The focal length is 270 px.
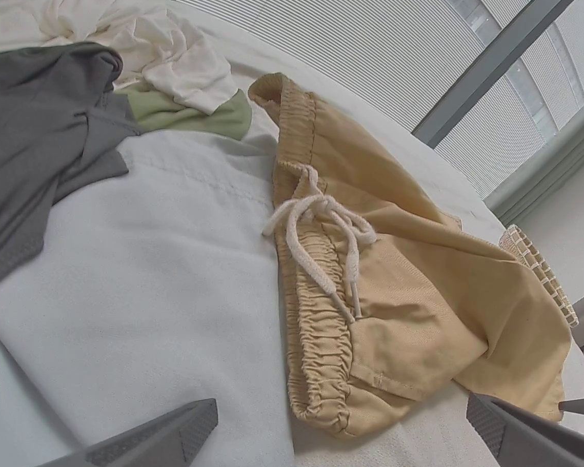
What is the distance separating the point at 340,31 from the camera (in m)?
0.99

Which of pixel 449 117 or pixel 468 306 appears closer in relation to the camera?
pixel 468 306

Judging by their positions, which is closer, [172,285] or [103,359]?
[103,359]

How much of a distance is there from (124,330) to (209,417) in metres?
0.04

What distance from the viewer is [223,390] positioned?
0.10 meters

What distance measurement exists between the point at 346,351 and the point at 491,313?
0.486ft

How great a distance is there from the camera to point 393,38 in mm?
1014

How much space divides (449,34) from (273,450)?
1.58 meters

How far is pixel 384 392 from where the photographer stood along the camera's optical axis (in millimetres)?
127

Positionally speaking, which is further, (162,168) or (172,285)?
(162,168)

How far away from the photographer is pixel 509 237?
0.45m

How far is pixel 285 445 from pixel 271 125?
33.6 centimetres

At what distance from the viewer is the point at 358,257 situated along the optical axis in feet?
0.53

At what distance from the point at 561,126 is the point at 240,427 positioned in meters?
2.20

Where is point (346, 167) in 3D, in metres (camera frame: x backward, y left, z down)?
(-0.222, -0.045, -0.057)

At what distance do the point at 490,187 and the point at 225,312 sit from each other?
198.3 cm

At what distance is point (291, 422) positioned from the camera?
110mm

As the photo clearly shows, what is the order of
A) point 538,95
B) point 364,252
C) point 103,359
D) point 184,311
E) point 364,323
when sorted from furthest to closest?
point 538,95
point 364,252
point 364,323
point 184,311
point 103,359

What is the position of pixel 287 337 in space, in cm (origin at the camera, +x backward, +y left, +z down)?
(-13.8, 0.4, 5.6)

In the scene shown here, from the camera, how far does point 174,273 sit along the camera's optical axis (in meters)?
0.12

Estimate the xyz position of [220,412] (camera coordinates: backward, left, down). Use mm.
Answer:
(-90, 31, 69)

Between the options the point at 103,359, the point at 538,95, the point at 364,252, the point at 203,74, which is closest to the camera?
the point at 103,359

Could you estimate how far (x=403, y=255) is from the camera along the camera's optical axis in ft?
0.62
